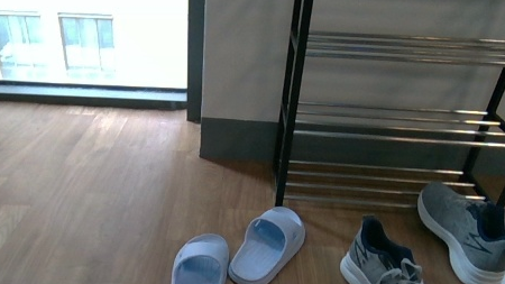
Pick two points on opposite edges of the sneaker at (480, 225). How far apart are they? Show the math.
Physical size ≈ 12.2 cm
Opposite edges: (447, 246), (503, 211)
Apparent size = √((503 - 447)² + (246 - 211)²) = 66 px
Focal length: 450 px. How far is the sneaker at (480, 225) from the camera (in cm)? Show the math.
Distance = focal length × physical size / apparent size = 450 × 12.2 / 66 = 83.2 cm
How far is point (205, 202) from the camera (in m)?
1.060
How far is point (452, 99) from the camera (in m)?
1.166
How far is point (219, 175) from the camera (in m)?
1.175
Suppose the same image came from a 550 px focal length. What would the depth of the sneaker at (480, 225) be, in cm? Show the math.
Distance = focal length × physical size / apparent size = 550 × 12.2 / 66 = 101.7 cm
